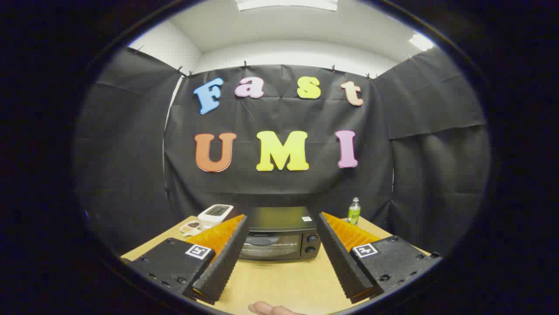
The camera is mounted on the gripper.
Compared with the spot at (265, 187), is the black toaster oven located at (279, 238) closer to the camera?
Yes.
Quick sanity check: the green-labelled bottle located at (354, 211) more than 100 centimetres out from the camera?
No.
distance camera the white kitchen scale located at (215, 214)
Approx. 52.8 centimetres.
From this vantage point, how far off is the small white dish located at (191, 227)?
Approx. 55.3 centimetres.
what depth is the spot at (241, 260) at
Approx. 38.7 centimetres.
How much greater is the camera distance to the spot at (262, 64) than to the spot at (180, 157)?
Approx. 18.5 centimetres.
